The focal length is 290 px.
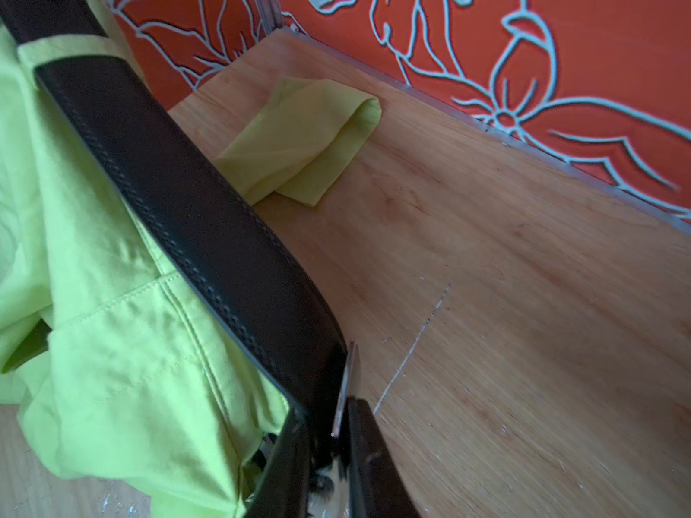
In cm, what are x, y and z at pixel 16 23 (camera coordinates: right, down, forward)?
(-11.9, -8.0, 9.8)

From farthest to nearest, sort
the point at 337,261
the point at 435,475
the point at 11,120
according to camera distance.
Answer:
the point at 337,261
the point at 435,475
the point at 11,120

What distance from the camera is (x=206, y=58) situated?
21.51 inches

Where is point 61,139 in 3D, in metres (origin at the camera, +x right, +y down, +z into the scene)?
(-0.116, -0.046, 0.112)

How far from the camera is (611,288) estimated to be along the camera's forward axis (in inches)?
11.29

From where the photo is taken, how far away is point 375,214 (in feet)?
1.15

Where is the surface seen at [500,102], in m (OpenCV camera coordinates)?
(0.199, -0.189, 0.382)

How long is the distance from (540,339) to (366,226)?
19.9cm

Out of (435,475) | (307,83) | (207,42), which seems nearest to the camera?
(435,475)

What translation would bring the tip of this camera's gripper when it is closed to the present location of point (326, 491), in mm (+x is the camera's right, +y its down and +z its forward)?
(0, -3, -33)

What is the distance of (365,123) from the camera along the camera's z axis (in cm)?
41.4

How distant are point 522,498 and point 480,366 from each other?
0.298ft

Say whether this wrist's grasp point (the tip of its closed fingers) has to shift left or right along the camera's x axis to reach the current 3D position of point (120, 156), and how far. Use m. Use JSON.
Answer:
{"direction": "left", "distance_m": 0.067}

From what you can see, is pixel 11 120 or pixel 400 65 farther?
pixel 400 65

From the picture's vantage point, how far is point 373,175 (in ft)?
1.23

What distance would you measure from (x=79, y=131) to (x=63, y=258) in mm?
61

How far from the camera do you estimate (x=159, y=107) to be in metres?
0.10

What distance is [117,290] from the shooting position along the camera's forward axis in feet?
0.40

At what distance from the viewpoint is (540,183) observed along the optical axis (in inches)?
13.47

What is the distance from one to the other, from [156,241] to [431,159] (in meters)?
0.35

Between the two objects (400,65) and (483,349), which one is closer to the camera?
(483,349)

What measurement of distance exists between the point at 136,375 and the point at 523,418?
28.5cm

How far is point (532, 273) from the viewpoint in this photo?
0.30 meters

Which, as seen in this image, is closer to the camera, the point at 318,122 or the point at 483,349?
the point at 483,349

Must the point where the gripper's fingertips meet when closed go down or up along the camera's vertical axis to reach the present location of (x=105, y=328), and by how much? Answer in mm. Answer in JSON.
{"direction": "up", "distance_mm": 21}

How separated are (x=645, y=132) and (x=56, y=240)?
478 mm

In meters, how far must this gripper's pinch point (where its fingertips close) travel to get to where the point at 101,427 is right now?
0.11
